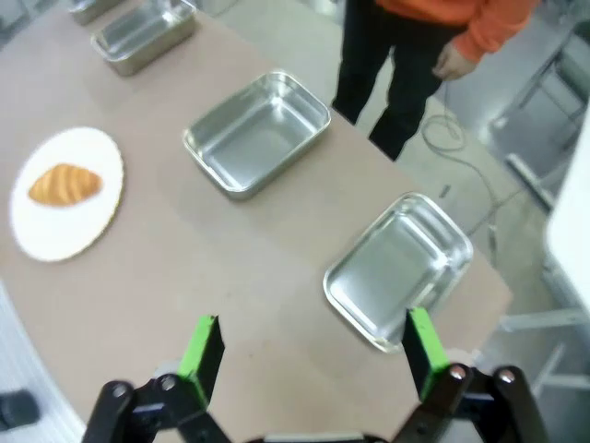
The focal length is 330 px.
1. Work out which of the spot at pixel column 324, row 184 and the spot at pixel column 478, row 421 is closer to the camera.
The spot at pixel column 478, row 421, I think.
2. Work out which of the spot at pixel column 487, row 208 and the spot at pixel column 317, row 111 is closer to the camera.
The spot at pixel column 317, row 111, I think.
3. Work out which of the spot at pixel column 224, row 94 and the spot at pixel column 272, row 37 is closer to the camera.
The spot at pixel column 224, row 94, I think.
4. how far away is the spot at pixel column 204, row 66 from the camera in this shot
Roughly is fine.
About 51 cm.
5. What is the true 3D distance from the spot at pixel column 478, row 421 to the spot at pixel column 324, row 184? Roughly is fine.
approx 39 cm
